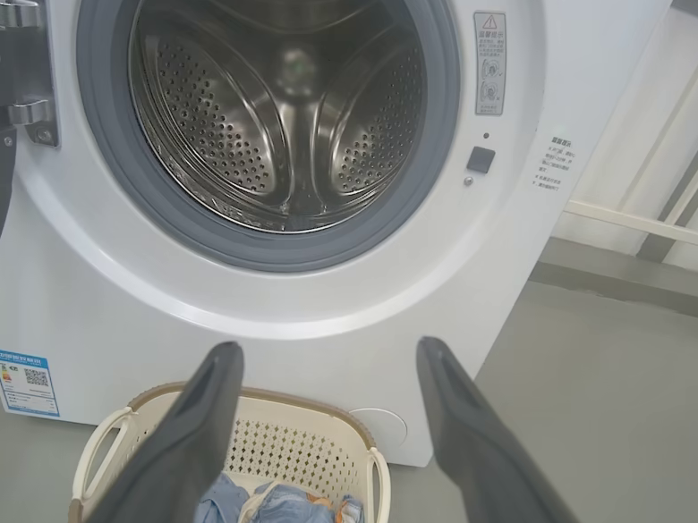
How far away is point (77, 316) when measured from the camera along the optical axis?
0.47 metres

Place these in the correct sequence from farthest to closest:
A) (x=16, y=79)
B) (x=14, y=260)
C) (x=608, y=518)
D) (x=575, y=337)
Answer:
(x=575, y=337)
(x=608, y=518)
(x=14, y=260)
(x=16, y=79)

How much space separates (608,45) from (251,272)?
383mm

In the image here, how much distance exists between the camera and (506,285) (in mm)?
472

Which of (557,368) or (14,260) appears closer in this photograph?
(14,260)

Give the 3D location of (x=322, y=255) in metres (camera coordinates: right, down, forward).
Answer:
(-0.027, -0.005, 0.467)

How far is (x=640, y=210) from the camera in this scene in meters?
1.44

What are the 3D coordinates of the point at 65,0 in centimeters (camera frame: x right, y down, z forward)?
(-21.6, -20.0, 33.2)

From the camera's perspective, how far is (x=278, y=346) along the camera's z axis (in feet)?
1.65

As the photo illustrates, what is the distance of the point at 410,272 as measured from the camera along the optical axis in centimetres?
47.6

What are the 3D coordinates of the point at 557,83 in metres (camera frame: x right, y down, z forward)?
(0.174, -0.149, 0.377)

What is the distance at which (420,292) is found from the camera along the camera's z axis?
0.48m

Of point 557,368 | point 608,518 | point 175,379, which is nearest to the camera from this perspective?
point 175,379

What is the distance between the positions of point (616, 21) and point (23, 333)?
2.103 feet

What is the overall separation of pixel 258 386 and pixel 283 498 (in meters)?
0.13

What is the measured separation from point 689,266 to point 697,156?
41.4 centimetres

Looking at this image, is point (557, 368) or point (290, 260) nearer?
point (290, 260)

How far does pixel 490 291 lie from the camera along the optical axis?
0.48 meters

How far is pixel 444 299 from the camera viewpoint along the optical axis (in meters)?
0.48

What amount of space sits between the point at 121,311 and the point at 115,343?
4.8 cm

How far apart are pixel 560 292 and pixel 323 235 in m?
1.10

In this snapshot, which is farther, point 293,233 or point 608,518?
point 608,518

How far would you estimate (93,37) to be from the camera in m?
0.35
